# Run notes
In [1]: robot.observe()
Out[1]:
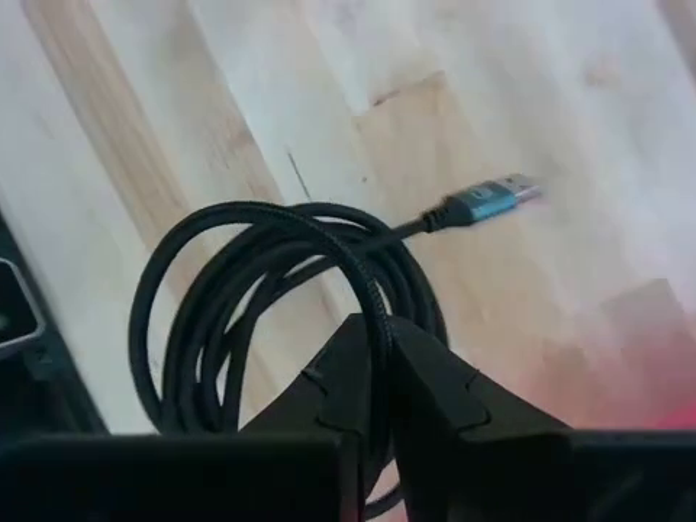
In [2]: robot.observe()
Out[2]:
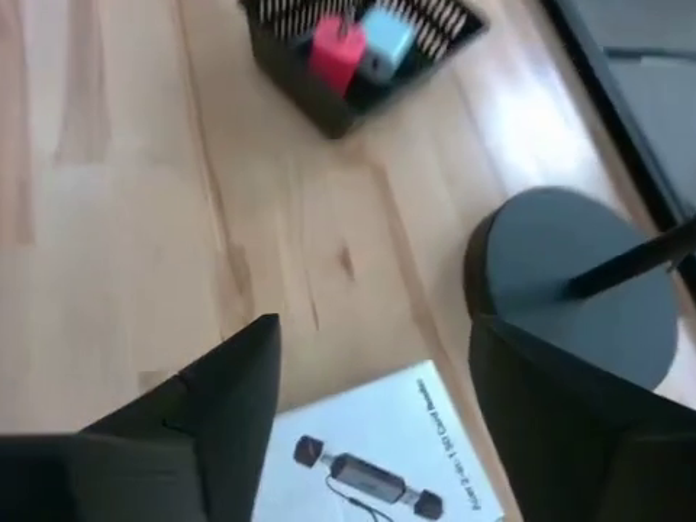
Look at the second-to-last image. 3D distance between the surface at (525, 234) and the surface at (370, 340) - 140 mm.
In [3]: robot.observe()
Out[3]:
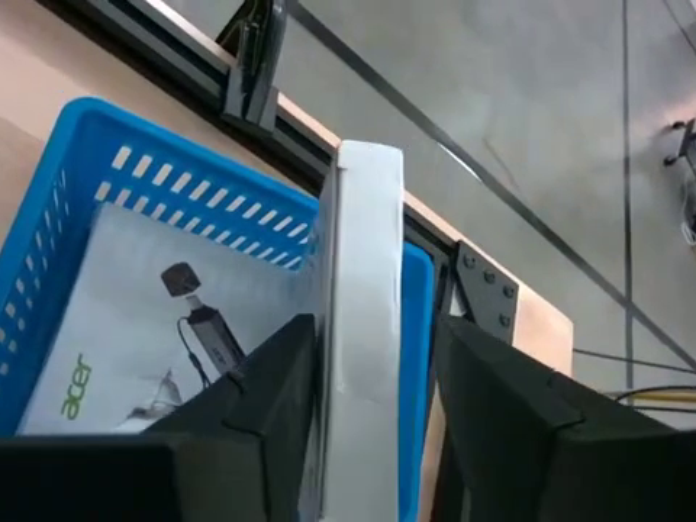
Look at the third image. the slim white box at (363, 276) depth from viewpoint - 101 mm.
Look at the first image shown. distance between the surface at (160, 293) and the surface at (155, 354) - 31 mm.
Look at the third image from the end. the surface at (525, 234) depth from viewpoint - 207 mm.
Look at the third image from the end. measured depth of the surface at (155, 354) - 237 mm.
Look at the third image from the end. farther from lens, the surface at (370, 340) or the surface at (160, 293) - The surface at (160, 293).
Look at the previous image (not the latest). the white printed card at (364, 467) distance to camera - 225 mm.
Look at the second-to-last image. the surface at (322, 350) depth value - 273 mm.
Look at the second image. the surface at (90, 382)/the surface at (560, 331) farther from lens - The surface at (560, 331).
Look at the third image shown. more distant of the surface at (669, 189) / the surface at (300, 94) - The surface at (669, 189).
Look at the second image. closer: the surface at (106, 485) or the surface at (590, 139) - The surface at (106, 485).
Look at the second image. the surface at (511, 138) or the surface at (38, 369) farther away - The surface at (511, 138).
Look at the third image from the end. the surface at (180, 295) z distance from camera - 233 mm.
